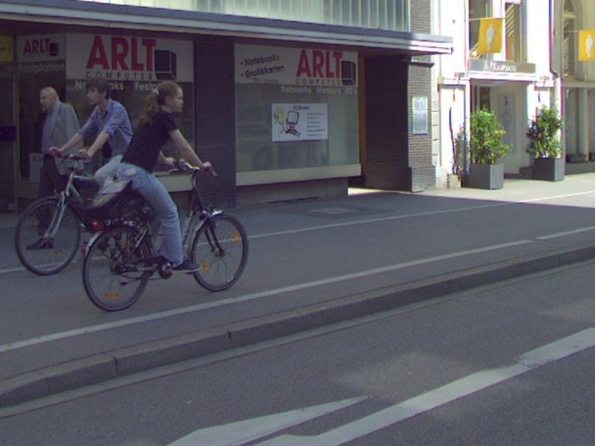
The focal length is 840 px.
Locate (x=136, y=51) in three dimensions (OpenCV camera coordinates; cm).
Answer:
(-226, -232, 1154)

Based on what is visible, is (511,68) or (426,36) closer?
(426,36)

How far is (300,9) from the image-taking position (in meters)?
13.9

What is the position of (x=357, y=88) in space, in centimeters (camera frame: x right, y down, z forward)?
(124, -272, 1777)

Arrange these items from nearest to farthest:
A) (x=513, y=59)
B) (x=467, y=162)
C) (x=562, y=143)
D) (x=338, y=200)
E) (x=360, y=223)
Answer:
(x=360, y=223) → (x=338, y=200) → (x=467, y=162) → (x=562, y=143) → (x=513, y=59)

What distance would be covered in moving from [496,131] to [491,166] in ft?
2.47

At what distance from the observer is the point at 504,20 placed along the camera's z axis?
55.5 ft

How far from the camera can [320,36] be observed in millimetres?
12890

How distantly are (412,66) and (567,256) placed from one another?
23.8 feet

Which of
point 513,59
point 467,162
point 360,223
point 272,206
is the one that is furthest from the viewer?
point 513,59

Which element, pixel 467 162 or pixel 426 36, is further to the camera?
pixel 467 162

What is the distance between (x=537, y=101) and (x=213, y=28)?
37.0ft

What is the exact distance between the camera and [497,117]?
58.2ft

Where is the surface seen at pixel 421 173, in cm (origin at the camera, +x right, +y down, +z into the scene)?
(235, -94, 1665)

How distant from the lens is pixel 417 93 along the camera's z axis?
1653cm

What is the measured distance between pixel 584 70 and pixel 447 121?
6.68 meters

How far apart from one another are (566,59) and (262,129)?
431 inches

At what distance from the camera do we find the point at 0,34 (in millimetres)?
10870

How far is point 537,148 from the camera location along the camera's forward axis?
20.4 metres

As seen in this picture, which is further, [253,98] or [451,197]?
[451,197]

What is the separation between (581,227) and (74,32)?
23.4 feet

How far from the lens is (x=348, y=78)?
15089 millimetres

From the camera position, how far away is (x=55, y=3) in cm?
930
